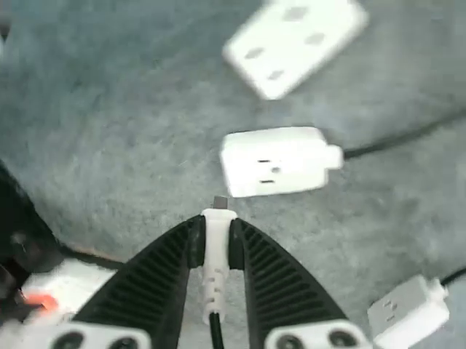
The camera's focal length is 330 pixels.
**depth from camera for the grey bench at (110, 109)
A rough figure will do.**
7 inches

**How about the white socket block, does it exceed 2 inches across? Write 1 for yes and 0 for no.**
0

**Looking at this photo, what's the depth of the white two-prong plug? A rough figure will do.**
5 inches

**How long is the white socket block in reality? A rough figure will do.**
2 inches

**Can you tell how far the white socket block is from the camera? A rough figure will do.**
6 inches

